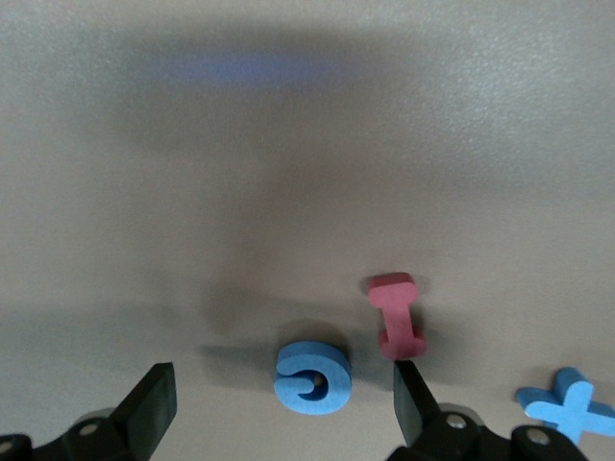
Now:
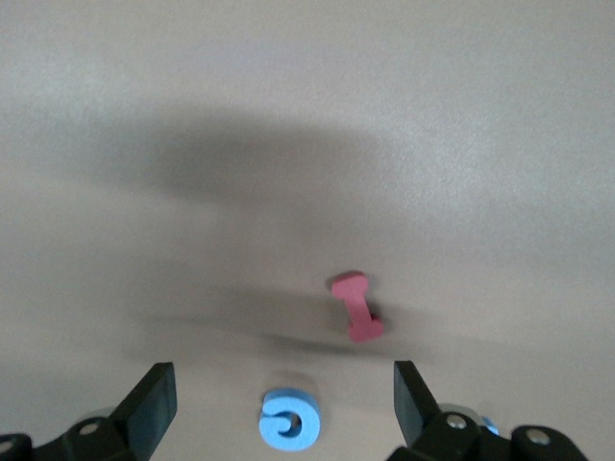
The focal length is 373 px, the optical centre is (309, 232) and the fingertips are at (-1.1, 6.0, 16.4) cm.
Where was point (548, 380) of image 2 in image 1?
out of view
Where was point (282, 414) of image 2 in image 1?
[302, 373]
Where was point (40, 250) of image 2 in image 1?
out of view
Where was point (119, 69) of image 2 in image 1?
out of view
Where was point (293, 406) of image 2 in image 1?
[315, 364]
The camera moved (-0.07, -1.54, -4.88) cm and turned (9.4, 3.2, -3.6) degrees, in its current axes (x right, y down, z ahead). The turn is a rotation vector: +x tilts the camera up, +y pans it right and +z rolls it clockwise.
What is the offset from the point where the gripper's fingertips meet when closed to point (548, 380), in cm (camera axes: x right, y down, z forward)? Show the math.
Same point in image 1: out of view, so can't triangulate
Depth by eye ~ 17.7 cm
Right of the camera ~ 11.5 cm
Down from the camera ~ 7.2 cm
Offset = (right, down, depth) - fingertips = (11.5, 7.2, 17.7) - (-1.1, 6.0, 16.4) = (12.6, 1.2, 1.3) cm
Between the fingers? no
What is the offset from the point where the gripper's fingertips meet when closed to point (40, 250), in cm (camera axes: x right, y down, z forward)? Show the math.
Same point in image 1: out of view, so can't triangulate
Depth by eye ~ 17.9 cm
Right of the camera ~ -13.1 cm
Down from the camera ~ 0.9 cm
Offset = (right, down, depth) - fingertips = (-13.1, 0.9, 17.9) - (-1.1, 6.0, 16.4) = (-12.0, -5.1, 1.5) cm
Between the fingers? no
